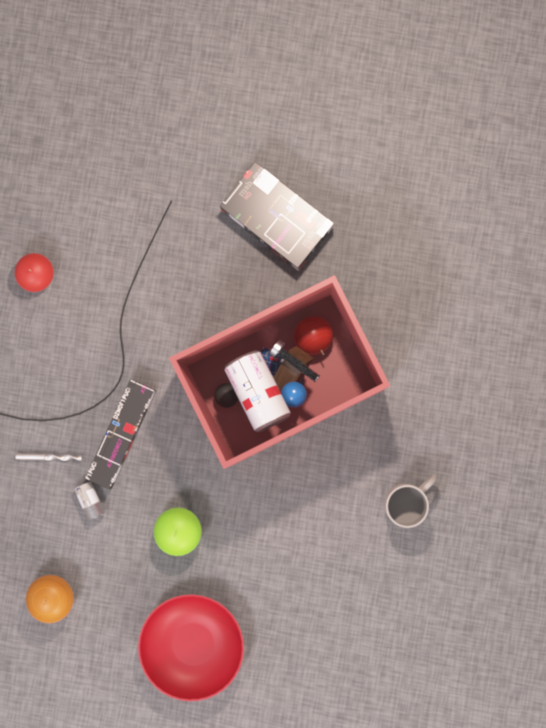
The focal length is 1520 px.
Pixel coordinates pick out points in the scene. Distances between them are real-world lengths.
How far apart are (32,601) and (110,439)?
1.011ft

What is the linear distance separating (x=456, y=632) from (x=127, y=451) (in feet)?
2.15

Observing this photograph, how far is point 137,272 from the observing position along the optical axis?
8.803 feet

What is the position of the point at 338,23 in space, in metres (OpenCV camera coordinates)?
(0.116, -0.606, 2.696)

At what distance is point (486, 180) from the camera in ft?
8.78

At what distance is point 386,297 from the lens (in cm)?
267.1

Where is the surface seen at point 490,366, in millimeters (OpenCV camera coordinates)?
(382, 4, 2660)

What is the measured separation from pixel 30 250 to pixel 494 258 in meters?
0.82

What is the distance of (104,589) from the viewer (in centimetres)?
266.2

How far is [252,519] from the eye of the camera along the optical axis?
266.0cm

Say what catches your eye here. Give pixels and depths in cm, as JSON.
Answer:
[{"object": "battery", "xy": [89, 500], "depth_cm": 263.7}, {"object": "ball", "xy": [225, 395], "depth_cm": 262.6}]

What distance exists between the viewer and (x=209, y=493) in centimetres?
266.5

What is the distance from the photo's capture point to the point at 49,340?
8.809 feet

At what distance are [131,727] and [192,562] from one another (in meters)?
0.31

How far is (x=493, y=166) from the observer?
267.6 cm
